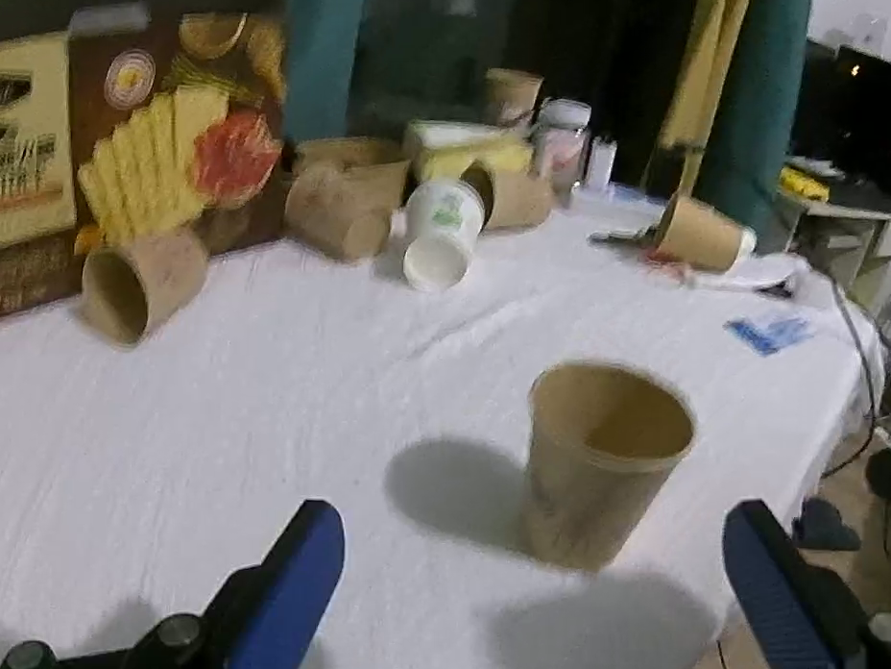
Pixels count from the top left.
The brown paper cup at column 604, row 463 measures 6 cm across.
From the lens, the white tablecloth at column 154, row 463 is about 27 cm away.
Along the camera's viewing axis, the brown paper cup at column 604, row 463 is 22 cm out.
At full length, the brown paper cup at column 604, row 463 measures close to 10 cm.
